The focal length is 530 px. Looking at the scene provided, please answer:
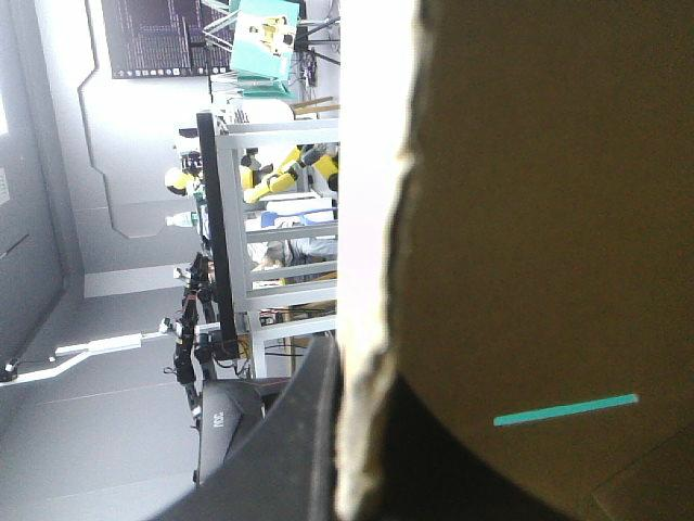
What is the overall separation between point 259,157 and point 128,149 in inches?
87.97

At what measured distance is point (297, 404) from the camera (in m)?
0.09

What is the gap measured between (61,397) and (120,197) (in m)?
2.10

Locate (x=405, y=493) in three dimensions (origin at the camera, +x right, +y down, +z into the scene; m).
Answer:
(0.007, 0.030, 0.063)

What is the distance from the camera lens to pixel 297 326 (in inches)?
77.14

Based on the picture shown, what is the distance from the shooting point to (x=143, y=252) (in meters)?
5.40

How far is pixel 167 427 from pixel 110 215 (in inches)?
98.72

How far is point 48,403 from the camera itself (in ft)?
12.10

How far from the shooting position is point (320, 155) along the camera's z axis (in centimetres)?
342.2

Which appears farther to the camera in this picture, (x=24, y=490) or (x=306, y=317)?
(x=24, y=490)

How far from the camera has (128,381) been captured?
3.87 metres

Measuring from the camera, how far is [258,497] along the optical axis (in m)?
0.06

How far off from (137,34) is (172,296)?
97.07 inches

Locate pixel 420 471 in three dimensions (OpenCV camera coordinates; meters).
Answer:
(0.010, 0.030, 0.068)

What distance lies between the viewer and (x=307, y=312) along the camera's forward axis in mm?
2198

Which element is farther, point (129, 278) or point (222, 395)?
point (129, 278)

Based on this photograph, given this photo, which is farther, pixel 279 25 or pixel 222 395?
pixel 279 25

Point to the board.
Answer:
(521,217)
